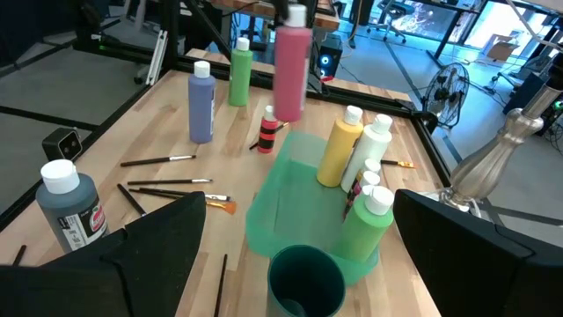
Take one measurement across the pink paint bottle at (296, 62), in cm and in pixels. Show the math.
Actual size ≈ 4.7 cm
Opposite edges: (275, 61), (308, 64)
Apparent size = √((308 - 275)² + (64 - 61)²) = 33 px
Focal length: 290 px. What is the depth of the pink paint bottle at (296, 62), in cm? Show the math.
Depth = focal length × actual size / apparent size = 290 × 4.7 / 33 = 41.3 cm
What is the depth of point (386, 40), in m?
4.814
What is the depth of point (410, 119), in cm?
85.0
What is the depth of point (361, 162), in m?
0.502
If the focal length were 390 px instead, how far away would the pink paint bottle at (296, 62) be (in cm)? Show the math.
Depth = focal length × actual size / apparent size = 390 × 4.7 / 33 = 55.5 cm
